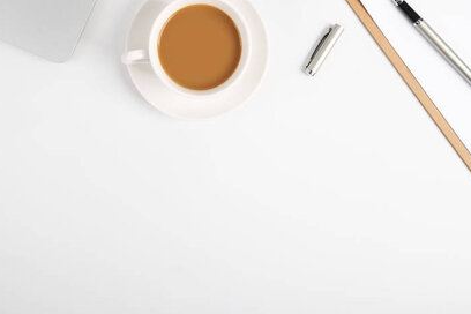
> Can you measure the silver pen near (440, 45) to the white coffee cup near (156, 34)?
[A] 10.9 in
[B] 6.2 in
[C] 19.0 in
[A]
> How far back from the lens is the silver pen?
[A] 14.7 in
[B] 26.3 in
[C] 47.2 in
[B]
